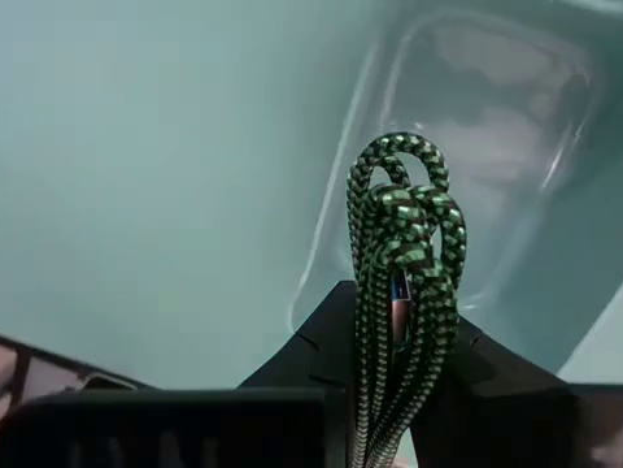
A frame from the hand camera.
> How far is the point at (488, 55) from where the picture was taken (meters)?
It's about 0.221 m away.
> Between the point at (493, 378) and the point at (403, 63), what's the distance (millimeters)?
Around 212 mm.
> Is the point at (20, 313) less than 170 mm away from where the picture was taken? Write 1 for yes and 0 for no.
0
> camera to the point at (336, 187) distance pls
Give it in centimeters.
Depth: 27.3 cm.
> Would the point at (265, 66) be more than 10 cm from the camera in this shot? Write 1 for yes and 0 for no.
1
